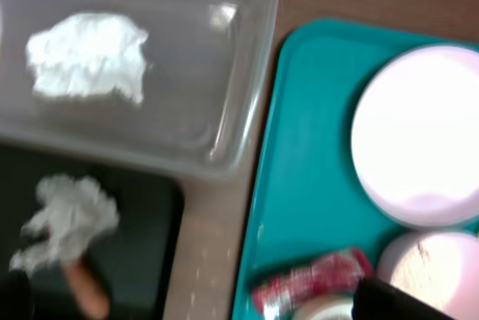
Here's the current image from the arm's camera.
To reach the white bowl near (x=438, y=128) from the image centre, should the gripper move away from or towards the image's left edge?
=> away from
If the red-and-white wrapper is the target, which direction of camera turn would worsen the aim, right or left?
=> left
